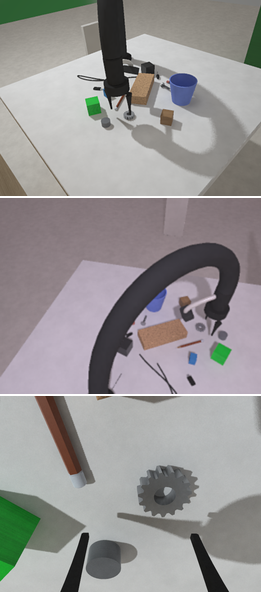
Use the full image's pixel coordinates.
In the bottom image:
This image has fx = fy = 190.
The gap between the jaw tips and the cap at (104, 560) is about 4 centimetres.
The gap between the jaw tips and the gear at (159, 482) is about 4 centimetres.
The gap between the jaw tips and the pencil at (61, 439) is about 7 centimetres.
